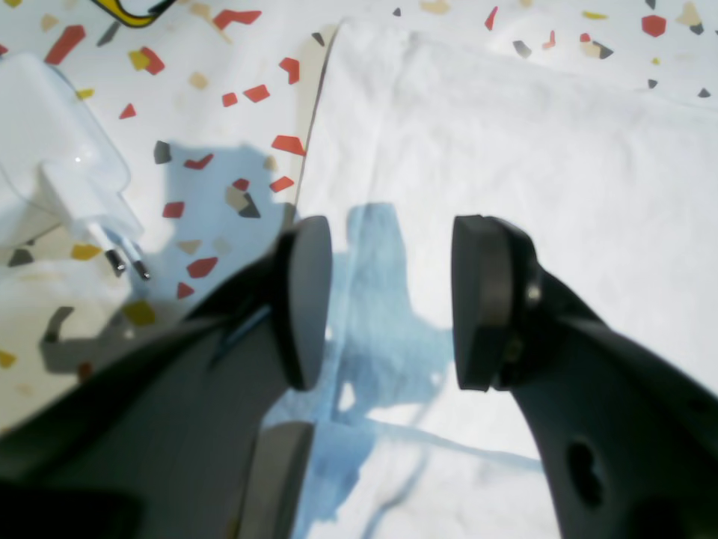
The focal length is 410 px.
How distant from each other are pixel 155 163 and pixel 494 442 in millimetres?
191

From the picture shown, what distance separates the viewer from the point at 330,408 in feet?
0.567

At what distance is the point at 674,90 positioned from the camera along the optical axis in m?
0.198

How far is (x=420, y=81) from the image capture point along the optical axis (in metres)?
0.195

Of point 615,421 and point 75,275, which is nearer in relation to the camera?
point 615,421

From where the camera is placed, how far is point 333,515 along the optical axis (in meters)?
0.166

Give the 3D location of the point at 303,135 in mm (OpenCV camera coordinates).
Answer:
(-25, -61, 191)

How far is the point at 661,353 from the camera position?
0.581 ft

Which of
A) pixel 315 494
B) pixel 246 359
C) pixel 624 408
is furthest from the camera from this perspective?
pixel 315 494

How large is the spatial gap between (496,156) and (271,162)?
105mm

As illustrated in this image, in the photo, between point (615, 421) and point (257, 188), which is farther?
point (257, 188)

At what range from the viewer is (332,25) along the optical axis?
7.82 inches

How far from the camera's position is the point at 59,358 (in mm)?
174

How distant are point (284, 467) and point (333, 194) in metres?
0.118

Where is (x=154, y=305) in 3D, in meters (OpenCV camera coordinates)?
(-0.084, 0.015, 0.178)

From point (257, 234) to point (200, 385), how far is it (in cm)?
12.0

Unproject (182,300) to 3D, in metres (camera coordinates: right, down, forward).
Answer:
(-0.073, 0.013, 0.179)

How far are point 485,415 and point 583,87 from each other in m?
0.170

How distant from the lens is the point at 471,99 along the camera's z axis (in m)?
0.195

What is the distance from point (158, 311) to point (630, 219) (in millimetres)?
221

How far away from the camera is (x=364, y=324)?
17.9 centimetres

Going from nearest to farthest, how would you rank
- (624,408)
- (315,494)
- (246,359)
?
(624,408) → (246,359) → (315,494)

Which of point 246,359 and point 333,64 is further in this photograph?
point 333,64
